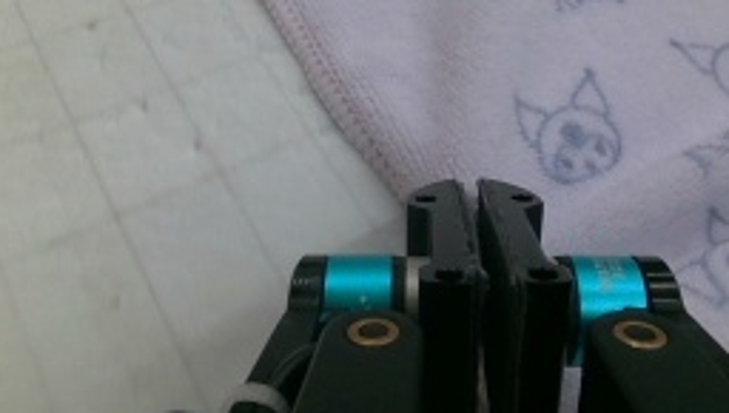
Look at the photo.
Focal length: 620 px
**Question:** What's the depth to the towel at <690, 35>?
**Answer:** 0.148 m

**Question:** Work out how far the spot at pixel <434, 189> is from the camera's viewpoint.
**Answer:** 0.097 m

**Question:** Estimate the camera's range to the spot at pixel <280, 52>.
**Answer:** 0.139 m

